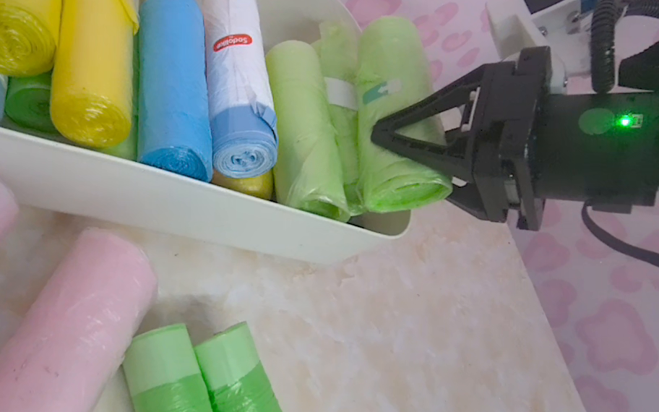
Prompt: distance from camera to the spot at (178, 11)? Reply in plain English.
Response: From where the picture was taken, the spot at (178, 11) is about 12.2 inches away.

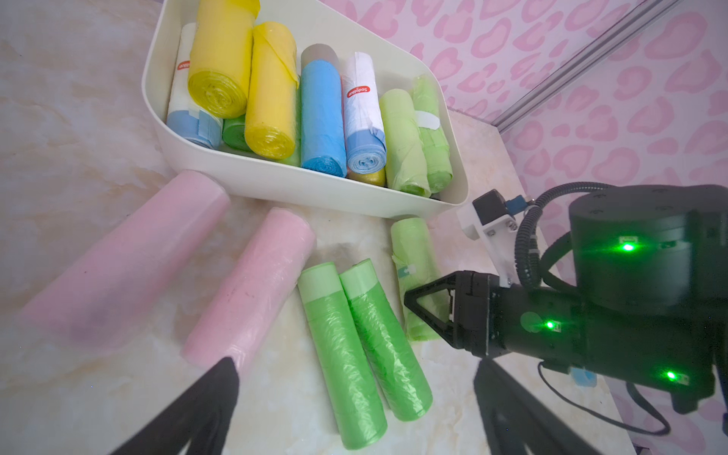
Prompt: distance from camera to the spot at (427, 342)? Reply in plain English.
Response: From where the picture was taken, the spot at (427, 342) is about 12.5 inches away.

